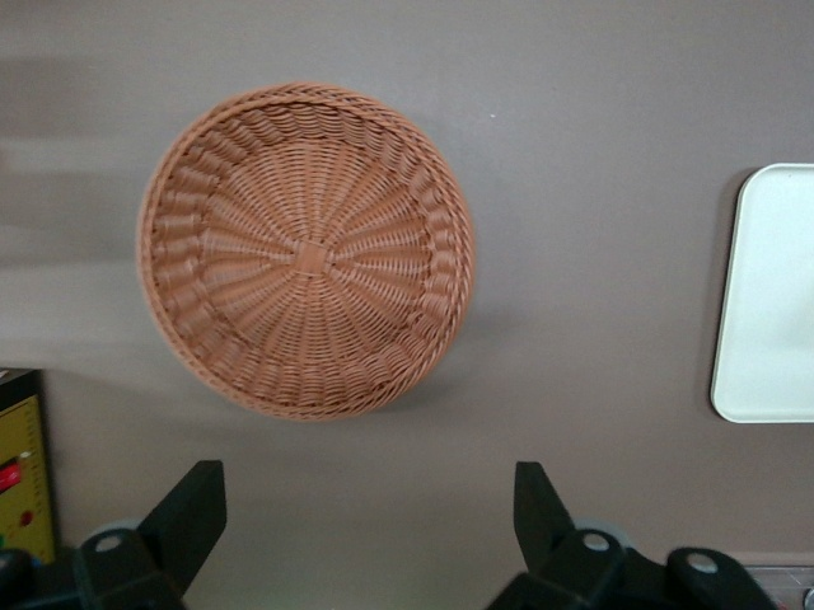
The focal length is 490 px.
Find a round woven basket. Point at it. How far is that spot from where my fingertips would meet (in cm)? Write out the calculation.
Where the fingertips would meet: pixel (373, 469), depth ~ 16.3 cm
Round woven basket: pixel (307, 228), depth ~ 46.7 cm
Ahead = object depth - fingertip depth = 46.7 - 16.3 = 30.4 cm
Right of the fingertips ~ -8.6 cm
Down from the fingertips ~ -13.2 cm
Distance = sqrt(ahead**2 + right**2 + down**2) = sqrt(30.4**2 + (-8.6)**2 + (-13.2)**2) = 34.2 cm
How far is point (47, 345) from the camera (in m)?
0.494
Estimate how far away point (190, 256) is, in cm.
46.2
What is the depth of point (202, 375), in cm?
44.8
